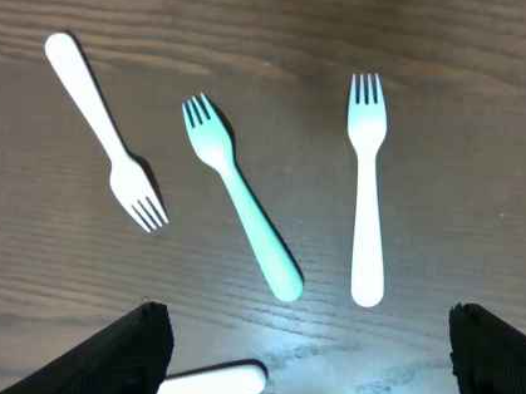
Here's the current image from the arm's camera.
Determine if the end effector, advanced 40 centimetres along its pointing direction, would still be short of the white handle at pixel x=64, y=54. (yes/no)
no

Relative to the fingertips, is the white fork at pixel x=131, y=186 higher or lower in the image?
In the image, the white fork at pixel x=131, y=186 appears higher than the fingertips.

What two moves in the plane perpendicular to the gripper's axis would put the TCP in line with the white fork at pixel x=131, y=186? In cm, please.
Go 12.4 centimetres to the left and 5.8 centimetres down.

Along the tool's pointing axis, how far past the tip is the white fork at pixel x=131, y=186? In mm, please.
Roughly 185 millimetres ahead of the tips.

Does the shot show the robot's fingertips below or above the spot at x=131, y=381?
In the shot, the robot's fingertips are above the spot at x=131, y=381.

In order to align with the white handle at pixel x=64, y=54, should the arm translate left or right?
Left, that's it.

